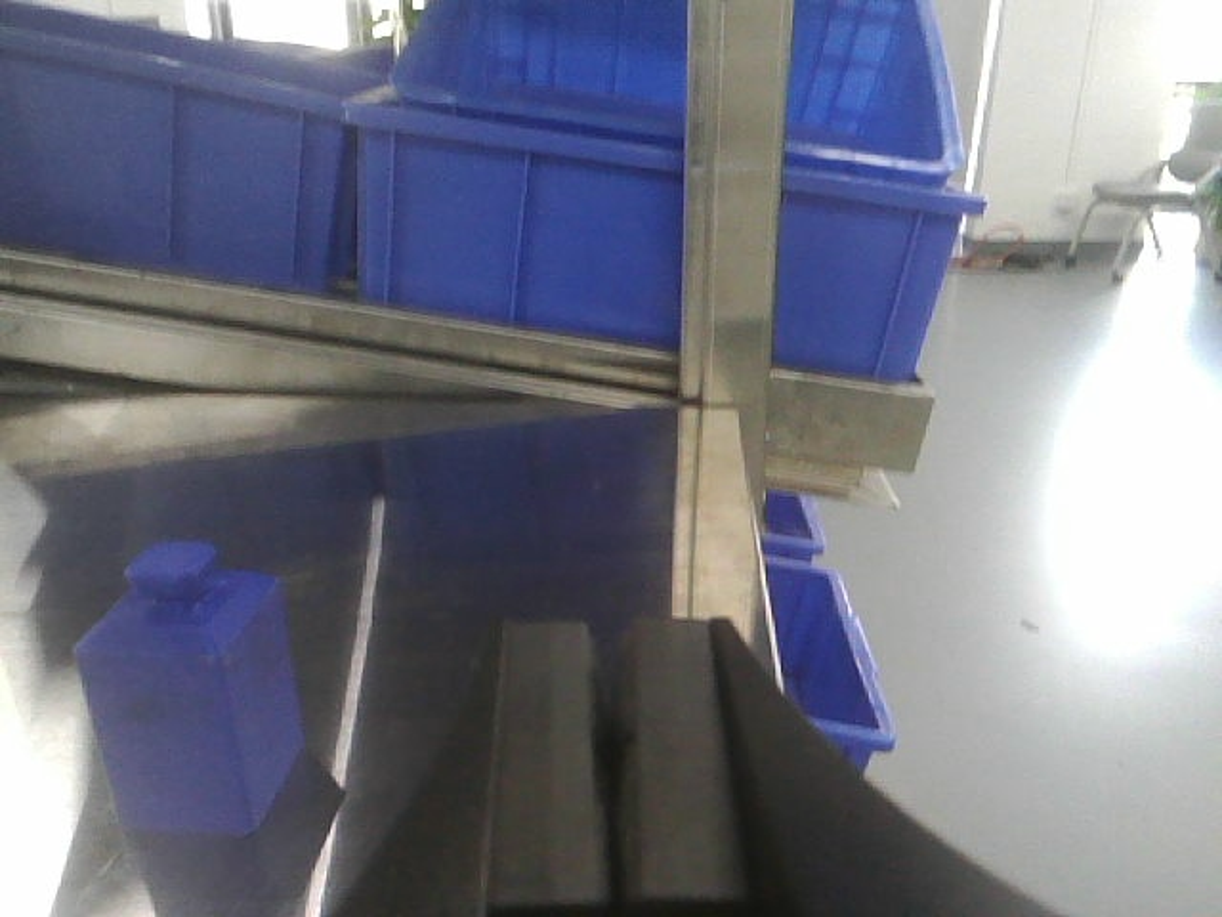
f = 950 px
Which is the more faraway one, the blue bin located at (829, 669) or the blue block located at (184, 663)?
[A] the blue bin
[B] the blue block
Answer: A
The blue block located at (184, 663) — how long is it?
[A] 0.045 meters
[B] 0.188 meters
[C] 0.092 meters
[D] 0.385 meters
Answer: C
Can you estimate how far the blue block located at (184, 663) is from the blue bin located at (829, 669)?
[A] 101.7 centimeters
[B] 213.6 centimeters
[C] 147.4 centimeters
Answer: A
